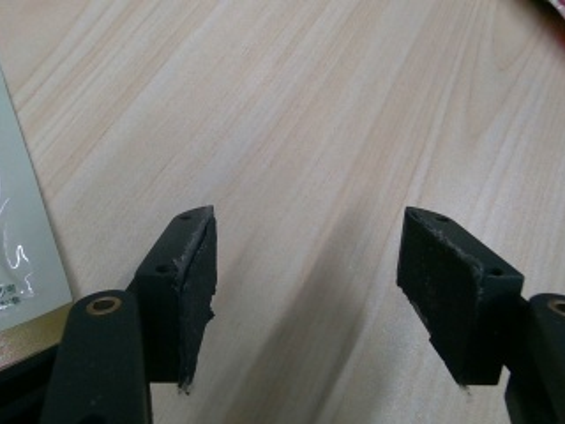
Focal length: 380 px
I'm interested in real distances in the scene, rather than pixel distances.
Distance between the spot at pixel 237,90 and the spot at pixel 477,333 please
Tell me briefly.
I'd say 0.115 meters.
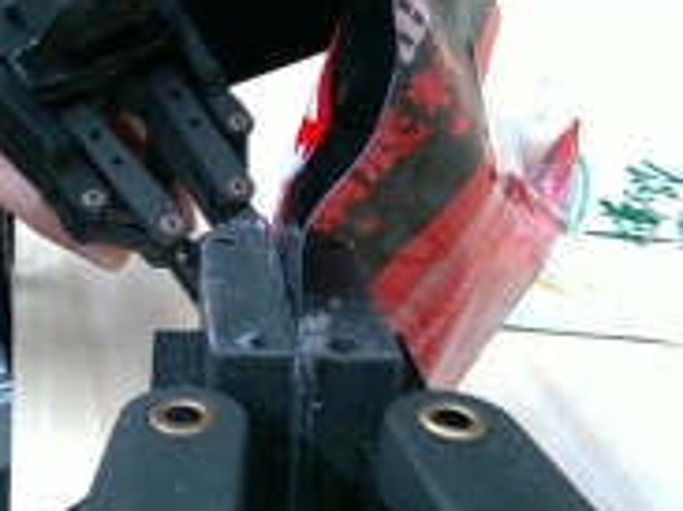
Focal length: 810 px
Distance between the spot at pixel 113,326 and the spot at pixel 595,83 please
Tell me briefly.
I'd say 0.258 meters.
